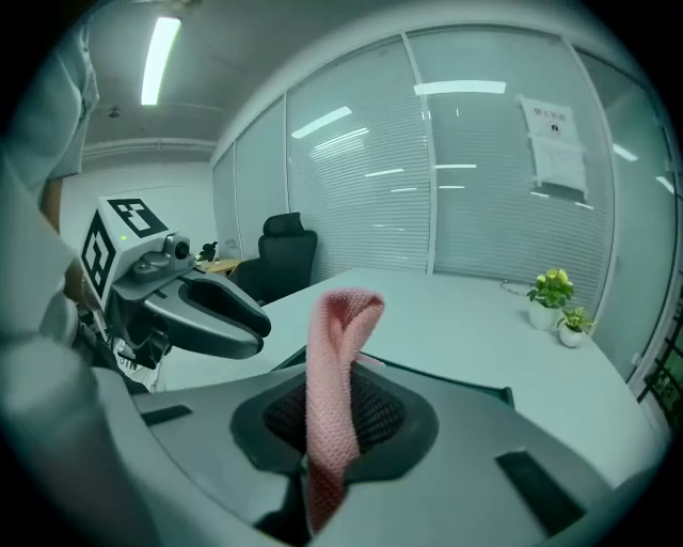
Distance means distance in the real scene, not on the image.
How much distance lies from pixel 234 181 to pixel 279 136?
38.40 inches

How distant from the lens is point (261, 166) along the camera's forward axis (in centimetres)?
126.6

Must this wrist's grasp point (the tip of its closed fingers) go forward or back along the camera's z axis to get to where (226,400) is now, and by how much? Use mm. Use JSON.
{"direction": "back", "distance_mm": 60}

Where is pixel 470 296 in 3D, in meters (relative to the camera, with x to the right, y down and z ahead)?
(0.452, 0.062, 0.476)

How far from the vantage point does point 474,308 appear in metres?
0.397

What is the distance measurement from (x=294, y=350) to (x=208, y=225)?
3.026 meters

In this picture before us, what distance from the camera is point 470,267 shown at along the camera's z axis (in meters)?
0.672

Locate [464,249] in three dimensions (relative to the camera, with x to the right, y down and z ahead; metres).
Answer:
(0.603, -0.143, 0.668)

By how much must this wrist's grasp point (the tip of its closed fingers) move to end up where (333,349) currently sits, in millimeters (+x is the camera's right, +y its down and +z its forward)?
(3, -14, -23)

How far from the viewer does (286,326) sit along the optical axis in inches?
15.36

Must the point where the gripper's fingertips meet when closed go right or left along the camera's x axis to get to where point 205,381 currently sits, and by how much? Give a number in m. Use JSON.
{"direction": "left", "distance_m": 0.233}

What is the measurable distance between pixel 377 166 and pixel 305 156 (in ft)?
1.880

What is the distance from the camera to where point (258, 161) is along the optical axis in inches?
50.30

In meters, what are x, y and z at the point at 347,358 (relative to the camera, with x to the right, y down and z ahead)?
(0.003, 0.047, 0.089)

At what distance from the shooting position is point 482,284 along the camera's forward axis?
1.861 ft

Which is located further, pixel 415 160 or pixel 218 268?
pixel 218 268

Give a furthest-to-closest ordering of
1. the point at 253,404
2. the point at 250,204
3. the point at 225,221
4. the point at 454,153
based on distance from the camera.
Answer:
1. the point at 225,221
2. the point at 250,204
3. the point at 454,153
4. the point at 253,404

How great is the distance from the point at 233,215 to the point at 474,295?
97.76 inches

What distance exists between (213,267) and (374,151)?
1738 mm

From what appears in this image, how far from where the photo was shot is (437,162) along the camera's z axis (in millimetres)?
618

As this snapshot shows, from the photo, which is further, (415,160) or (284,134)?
(284,134)

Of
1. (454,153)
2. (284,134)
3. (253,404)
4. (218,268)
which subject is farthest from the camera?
(218,268)

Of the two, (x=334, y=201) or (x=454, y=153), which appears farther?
(x=334, y=201)

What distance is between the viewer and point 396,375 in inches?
2.96

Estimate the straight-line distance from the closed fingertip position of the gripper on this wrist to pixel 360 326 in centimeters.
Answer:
3.2

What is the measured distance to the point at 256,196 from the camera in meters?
1.417

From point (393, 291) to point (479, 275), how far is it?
0.498 metres
